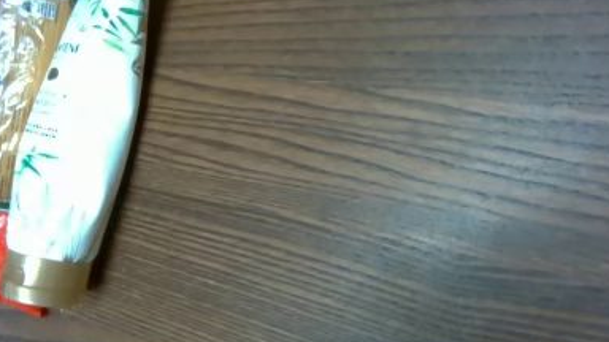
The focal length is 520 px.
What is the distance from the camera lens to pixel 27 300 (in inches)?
10.53

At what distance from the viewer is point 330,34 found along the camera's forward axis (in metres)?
0.276

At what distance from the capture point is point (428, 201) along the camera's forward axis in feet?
0.821

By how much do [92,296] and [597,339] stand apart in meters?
0.270

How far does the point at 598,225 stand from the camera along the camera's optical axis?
0.226 metres

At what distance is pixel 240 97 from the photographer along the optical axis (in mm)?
290

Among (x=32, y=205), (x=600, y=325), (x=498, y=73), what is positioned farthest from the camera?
(x=32, y=205)

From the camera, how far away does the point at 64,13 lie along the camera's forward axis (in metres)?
0.312

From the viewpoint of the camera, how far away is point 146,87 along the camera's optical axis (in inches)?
12.28

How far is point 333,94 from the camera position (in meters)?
0.271

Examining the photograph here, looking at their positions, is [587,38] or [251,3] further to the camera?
[251,3]

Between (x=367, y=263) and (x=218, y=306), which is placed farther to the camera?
(x=218, y=306)

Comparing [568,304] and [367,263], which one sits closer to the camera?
[568,304]

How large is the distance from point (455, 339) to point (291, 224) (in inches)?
3.83

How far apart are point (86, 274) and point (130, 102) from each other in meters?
0.104

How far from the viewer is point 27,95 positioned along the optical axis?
30.4 cm

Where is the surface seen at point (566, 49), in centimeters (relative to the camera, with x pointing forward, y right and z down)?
(23.8, 11.6, -5.4)

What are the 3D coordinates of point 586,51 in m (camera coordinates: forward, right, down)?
(0.235, 0.123, -0.053)

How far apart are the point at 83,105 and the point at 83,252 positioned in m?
0.083

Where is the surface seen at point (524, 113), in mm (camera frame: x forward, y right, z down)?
(241, 99, -26)

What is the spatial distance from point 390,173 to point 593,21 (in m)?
0.110

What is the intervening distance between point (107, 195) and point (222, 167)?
2.75 inches

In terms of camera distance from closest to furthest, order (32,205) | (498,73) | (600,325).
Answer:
(600,325), (498,73), (32,205)
